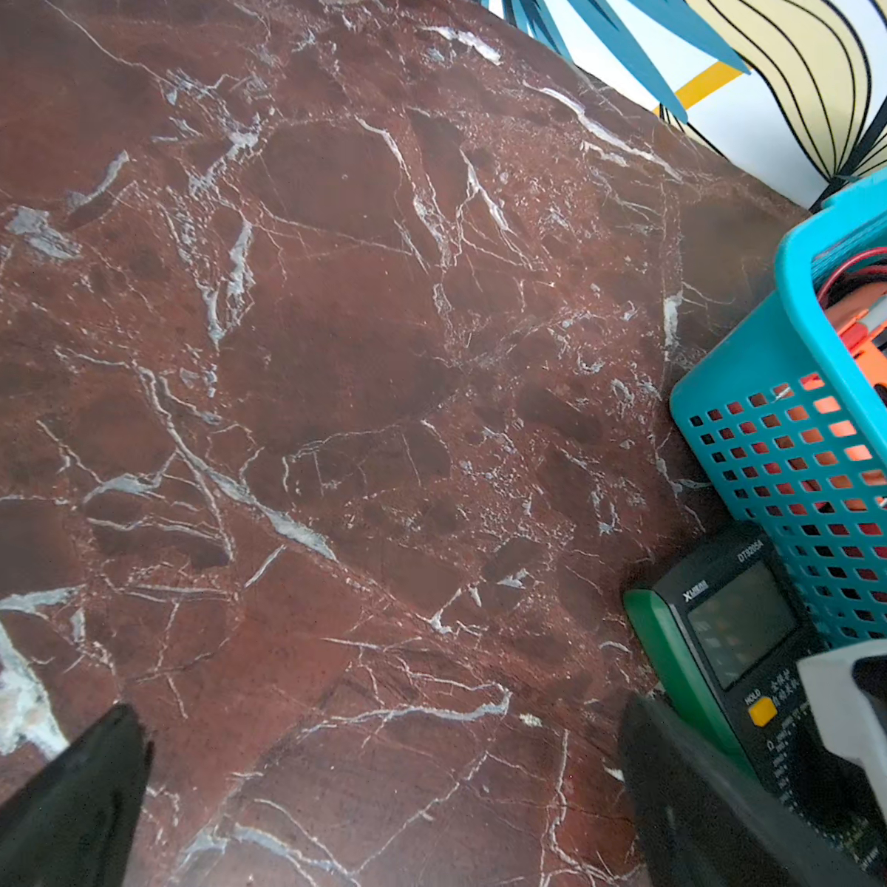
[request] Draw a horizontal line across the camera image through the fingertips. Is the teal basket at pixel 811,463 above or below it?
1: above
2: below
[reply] 1
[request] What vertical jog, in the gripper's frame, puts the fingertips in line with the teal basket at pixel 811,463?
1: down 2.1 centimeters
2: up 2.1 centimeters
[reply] 1
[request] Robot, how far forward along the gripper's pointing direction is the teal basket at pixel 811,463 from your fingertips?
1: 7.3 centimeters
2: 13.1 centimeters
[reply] 2
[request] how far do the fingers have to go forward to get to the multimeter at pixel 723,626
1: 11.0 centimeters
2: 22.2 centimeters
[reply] 1
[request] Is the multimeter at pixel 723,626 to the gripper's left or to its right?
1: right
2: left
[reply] 1
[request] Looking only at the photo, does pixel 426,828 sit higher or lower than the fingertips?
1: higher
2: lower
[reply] 2
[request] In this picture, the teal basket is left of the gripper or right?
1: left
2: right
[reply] 2
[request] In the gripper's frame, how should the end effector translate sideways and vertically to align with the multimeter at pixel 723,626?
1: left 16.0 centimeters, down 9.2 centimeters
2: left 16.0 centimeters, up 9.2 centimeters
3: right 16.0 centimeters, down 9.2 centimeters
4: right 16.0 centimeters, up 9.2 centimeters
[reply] 3
